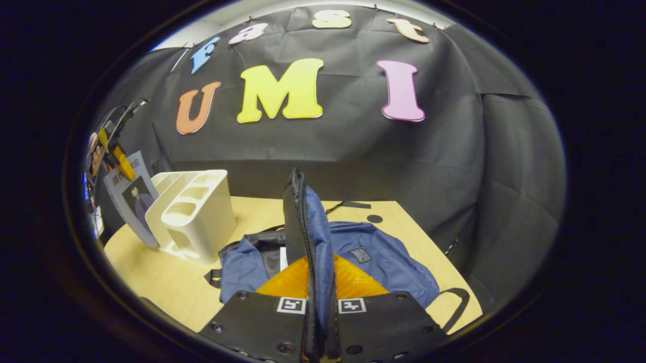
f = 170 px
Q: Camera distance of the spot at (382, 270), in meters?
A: 0.267
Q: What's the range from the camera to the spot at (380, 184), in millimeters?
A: 618
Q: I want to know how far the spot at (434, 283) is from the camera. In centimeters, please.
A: 20.5
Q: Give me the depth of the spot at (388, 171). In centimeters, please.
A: 58.4
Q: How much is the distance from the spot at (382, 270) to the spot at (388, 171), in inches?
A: 17.3
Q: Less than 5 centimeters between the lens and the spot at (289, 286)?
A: No.
